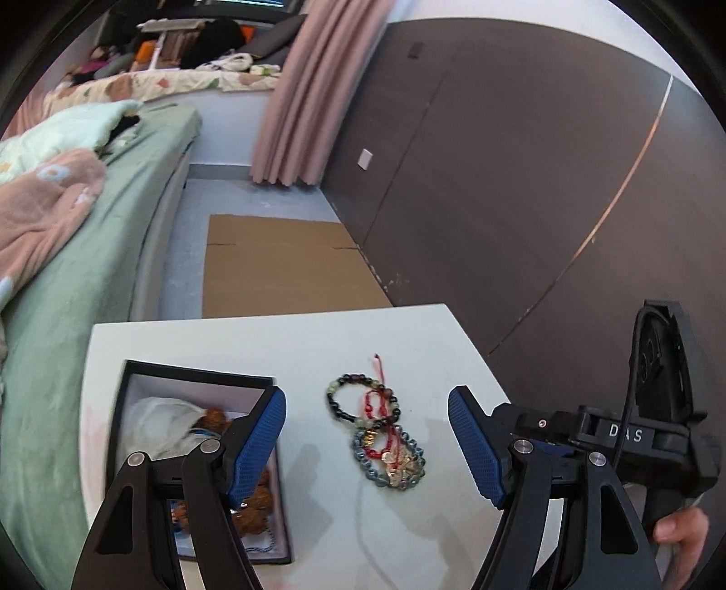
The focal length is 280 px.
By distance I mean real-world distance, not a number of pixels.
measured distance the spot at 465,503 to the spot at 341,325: 21.7 cm
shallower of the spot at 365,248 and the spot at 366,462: the spot at 366,462
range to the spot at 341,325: 29.3 cm
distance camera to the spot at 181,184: 87.8 cm
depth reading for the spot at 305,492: 16.8 cm
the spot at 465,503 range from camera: 19.7 cm
